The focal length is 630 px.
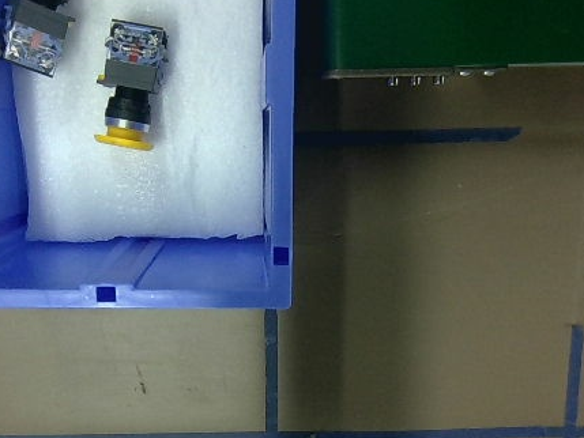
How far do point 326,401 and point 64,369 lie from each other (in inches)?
8.14

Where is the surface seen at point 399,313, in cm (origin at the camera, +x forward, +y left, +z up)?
(48.8, -8.2, -7.3)

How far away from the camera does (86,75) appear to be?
0.412 meters

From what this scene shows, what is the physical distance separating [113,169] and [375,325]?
0.228 metres

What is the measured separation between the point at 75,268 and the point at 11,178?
9.2 centimetres

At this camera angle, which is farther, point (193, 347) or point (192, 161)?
point (193, 347)

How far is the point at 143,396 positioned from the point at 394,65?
0.308 meters

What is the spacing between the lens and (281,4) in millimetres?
314

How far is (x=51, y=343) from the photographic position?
1.554 feet

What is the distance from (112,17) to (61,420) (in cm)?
30.9

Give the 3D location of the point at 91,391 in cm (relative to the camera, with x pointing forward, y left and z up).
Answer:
(48.2, 15.7, -13.5)

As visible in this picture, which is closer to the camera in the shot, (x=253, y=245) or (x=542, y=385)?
(x=253, y=245)

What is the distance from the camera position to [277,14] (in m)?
0.315

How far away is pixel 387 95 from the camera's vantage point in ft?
1.511

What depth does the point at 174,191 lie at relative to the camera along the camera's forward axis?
42.7cm

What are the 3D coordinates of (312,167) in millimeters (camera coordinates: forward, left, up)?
(465, -15, 37)

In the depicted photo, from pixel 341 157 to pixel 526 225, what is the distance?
0.148 meters

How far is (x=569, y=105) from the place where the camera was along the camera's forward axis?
1.547ft

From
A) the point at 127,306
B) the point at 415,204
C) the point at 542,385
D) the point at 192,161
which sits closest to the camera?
the point at 127,306

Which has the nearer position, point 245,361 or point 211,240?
point 211,240

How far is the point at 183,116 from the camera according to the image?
42.0 cm

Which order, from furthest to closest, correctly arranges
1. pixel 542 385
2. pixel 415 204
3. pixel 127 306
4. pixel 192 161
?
pixel 542 385
pixel 415 204
pixel 192 161
pixel 127 306

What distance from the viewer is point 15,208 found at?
41.7cm
